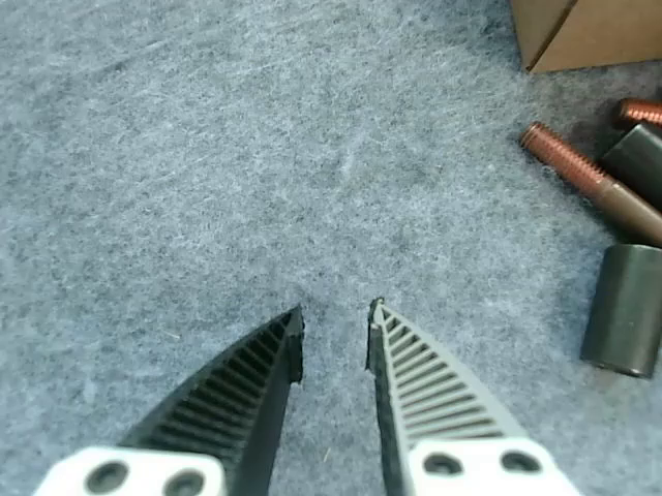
The sleeve seen at (625, 308) from pixel (305, 439), distance?
[A] 0.096 m
[B] 0.182 m
[C] 0.344 m
[D] 0.051 m
[A] 0.096 m
Could you estimate how far the sleeve seen at (625, 308) is from the camera?
[A] 0.273 m
[B] 0.126 m
[C] 0.058 m
[B] 0.126 m
Is pixel (305, 439) less than 0.09 m out from the lens?
[A] Yes
[B] No
[B] No
Distance of pixel (417, 20) from the lens?
[A] 0.311 m
[B] 0.161 m
[B] 0.161 m
So how far is pixel (137, 364) from pixel (239, 284)?
[A] 0.023 m
[B] 0.040 m
[B] 0.040 m
Estimate depth: pixel (137, 364).
[A] 0.071 m
[B] 0.145 m
[B] 0.145 m
How far into the scene is pixel (239, 284), counting from the camera?
[A] 0.244 m
[B] 0.147 m
[B] 0.147 m
